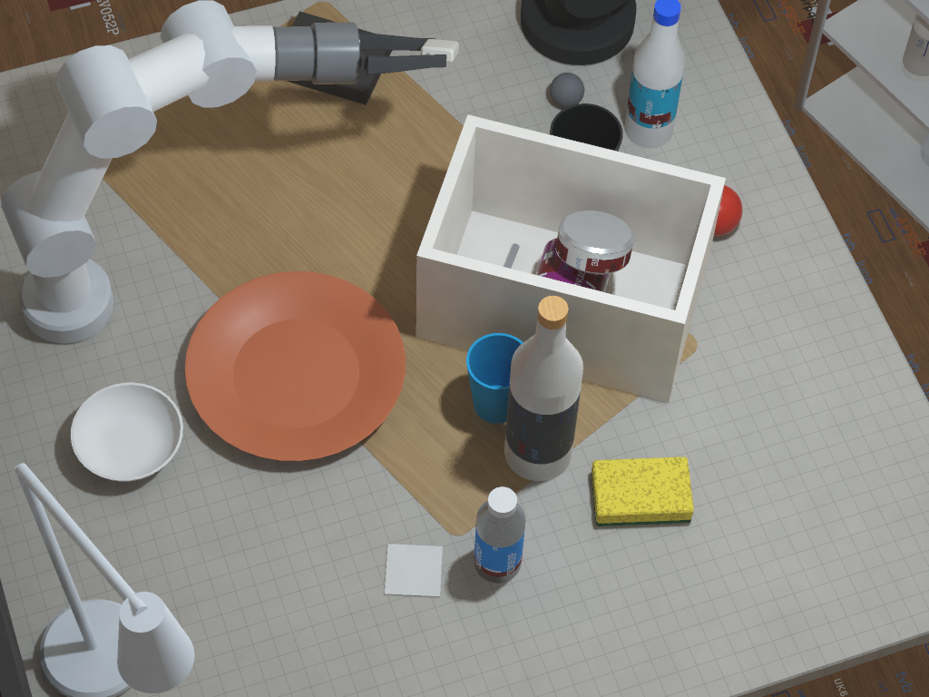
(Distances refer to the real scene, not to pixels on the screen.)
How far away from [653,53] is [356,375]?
0.507m

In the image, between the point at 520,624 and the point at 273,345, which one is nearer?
the point at 520,624

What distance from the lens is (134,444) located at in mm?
2497

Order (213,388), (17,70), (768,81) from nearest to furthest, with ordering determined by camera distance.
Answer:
(213,388), (17,70), (768,81)

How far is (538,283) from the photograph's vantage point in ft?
7.942

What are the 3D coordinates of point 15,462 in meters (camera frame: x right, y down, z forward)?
(-0.498, 0.126, 2.486)

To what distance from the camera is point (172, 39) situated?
2406 mm

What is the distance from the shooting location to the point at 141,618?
1.952m

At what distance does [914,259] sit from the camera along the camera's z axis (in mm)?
3743

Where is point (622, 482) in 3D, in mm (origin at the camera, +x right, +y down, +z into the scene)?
(174, 147, 2458)

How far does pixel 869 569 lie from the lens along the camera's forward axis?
244.2 cm

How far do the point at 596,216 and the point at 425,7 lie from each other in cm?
46.0

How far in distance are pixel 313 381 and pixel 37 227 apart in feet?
1.183

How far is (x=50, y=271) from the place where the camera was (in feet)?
8.024

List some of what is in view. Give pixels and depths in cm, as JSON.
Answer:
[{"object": "bowl", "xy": [126, 431], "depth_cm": 250.5}]

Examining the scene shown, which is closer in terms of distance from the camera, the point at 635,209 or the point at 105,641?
the point at 105,641

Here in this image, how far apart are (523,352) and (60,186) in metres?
0.522

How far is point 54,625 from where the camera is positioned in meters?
2.367
